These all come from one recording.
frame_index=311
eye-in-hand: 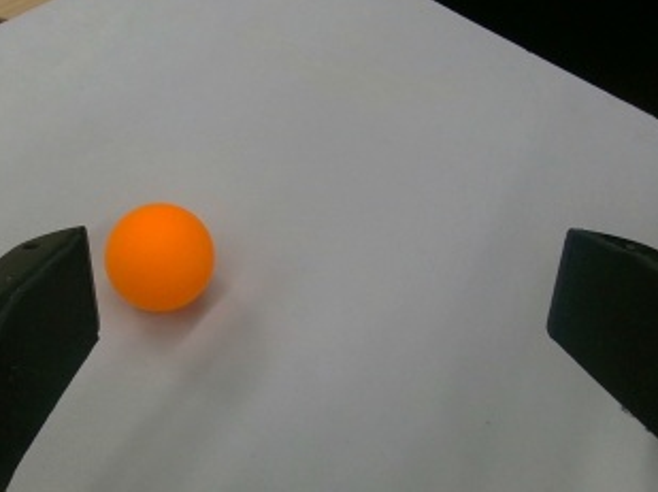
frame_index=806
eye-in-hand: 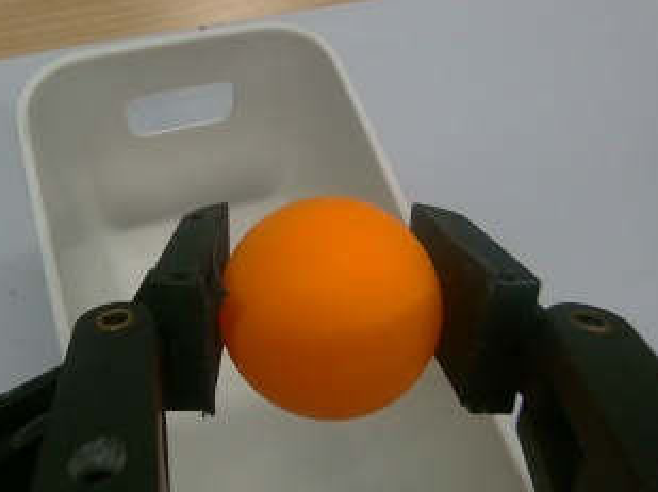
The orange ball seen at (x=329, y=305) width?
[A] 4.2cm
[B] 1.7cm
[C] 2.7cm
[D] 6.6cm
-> A
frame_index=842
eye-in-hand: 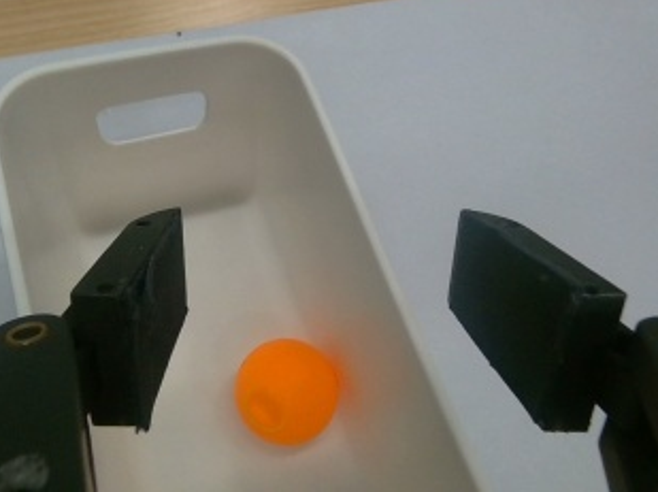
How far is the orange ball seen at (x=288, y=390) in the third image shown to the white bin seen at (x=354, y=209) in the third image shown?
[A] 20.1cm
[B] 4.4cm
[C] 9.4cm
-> C
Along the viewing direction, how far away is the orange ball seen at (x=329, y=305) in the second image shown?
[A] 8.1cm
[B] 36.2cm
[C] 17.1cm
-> A
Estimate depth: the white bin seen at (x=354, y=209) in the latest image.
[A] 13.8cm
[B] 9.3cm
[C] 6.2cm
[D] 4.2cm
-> A
